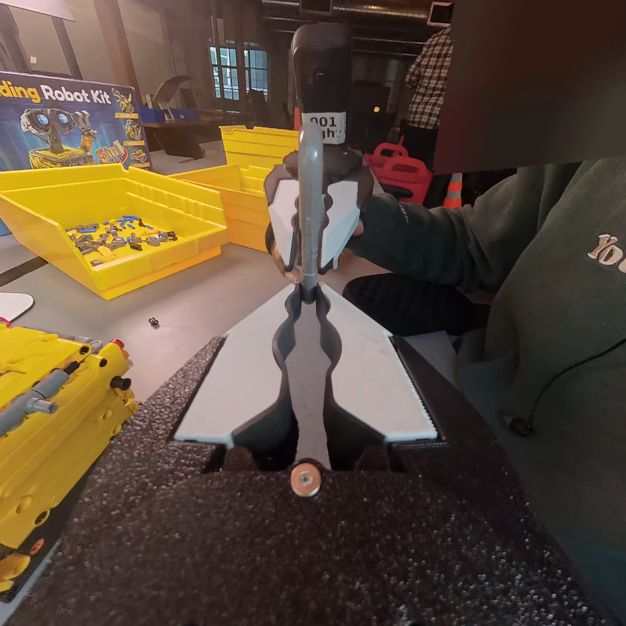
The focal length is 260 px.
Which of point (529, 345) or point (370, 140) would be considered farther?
point (370, 140)

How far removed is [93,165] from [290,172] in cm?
47.3

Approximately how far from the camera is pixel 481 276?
378mm

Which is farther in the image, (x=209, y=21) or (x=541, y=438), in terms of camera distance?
(x=209, y=21)

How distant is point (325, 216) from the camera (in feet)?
0.632

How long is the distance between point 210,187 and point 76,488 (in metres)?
0.427

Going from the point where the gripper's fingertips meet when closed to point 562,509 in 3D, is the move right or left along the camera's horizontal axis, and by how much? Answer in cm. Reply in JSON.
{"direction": "right", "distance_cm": 15.4}

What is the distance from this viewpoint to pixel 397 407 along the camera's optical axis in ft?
0.233

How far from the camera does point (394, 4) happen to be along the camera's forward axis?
171.44 inches

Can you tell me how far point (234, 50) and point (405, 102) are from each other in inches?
115.63

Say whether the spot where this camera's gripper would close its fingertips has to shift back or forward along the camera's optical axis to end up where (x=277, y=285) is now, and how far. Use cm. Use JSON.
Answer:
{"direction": "forward", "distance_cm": 24.7}

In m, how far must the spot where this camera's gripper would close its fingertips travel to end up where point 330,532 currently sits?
0.120

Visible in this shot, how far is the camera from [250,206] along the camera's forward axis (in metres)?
0.433

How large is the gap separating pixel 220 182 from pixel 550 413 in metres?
0.654

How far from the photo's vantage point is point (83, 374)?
0.136 metres

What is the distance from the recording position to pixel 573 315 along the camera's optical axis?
0.190 meters

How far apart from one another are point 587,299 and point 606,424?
0.083 meters

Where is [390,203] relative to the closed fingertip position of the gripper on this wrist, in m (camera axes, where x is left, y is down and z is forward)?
(-0.098, -0.124, 0.181)

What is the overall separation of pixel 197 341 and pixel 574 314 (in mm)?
336

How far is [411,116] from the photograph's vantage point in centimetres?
215.7

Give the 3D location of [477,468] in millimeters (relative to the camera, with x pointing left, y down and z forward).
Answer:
(-36, 34, 58)

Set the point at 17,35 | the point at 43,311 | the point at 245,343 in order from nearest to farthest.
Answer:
the point at 245,343, the point at 43,311, the point at 17,35

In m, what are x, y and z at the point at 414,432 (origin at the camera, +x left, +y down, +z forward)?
(-0.025, 0.030, 0.065)

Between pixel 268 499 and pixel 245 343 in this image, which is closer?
pixel 268 499

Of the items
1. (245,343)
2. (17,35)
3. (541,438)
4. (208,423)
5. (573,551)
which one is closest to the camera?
(208,423)

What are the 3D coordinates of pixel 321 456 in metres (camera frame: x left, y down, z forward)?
(-0.007, 0.113, 0.205)

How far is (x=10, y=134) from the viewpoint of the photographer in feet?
1.360
